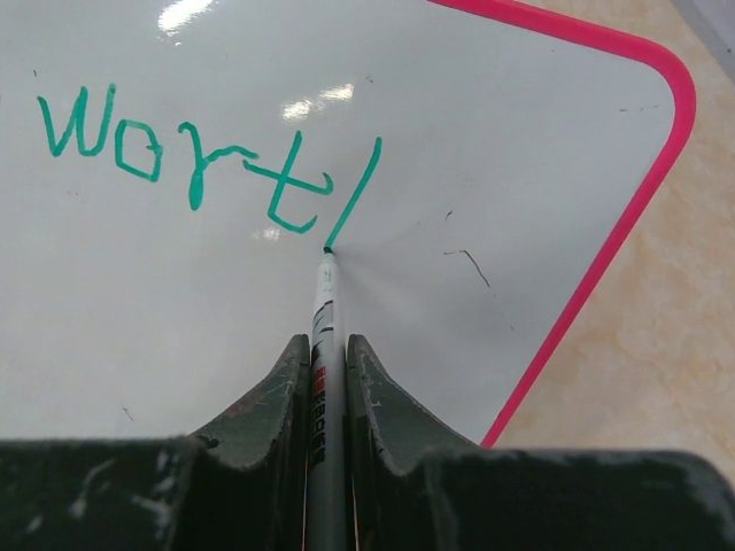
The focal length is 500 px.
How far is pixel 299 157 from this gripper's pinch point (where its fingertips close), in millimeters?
70

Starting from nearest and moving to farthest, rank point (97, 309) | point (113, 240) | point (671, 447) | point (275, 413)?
1. point (275, 413)
2. point (113, 240)
3. point (97, 309)
4. point (671, 447)

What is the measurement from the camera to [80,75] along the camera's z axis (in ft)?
0.542

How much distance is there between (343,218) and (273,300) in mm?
49

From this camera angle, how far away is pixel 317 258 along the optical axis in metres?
0.195

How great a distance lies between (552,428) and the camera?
1.166 ft

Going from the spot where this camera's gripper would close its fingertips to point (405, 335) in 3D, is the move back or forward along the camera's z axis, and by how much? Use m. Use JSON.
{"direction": "forward", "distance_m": 0.062}

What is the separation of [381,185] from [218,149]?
0.195 ft

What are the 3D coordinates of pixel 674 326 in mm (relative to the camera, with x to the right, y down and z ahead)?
(229, 38, 377)

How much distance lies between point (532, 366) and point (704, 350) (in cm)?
24.4

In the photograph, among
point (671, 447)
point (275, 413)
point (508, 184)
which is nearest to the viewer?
point (275, 413)

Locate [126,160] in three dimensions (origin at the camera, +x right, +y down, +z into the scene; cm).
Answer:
(-9.0, -4.3, 18.0)

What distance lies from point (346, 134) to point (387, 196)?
0.026 metres

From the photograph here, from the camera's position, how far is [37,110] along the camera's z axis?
0.173 m

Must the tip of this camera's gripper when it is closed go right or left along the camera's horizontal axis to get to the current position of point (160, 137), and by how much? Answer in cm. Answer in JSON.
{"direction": "left", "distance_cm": 6.4}

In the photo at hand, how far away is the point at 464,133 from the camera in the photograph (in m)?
0.166

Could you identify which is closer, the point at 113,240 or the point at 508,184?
the point at 508,184

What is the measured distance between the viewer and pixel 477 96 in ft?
0.526

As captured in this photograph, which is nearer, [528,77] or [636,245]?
[528,77]

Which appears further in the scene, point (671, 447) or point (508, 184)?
point (671, 447)

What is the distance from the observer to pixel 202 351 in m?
0.228

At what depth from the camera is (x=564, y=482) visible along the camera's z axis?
3.3 centimetres

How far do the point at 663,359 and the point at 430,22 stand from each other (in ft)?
1.074

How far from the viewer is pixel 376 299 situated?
20.2cm

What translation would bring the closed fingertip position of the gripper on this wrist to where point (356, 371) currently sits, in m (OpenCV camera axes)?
(0.008, -0.001, -0.041)

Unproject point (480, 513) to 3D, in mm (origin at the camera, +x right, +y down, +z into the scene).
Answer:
(7, 15, 31)

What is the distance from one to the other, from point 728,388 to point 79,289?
17.01 inches
